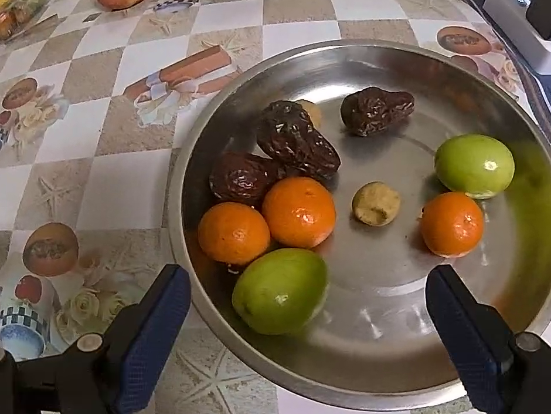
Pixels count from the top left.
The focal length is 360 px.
**Give me the range from the camera to the small tan nut at <377, 204>. (Unit: centimeters) Digits only.**
19.2

**More than 1 centimetre wide: is that true of the small tan nut at <377, 204>?**
Yes

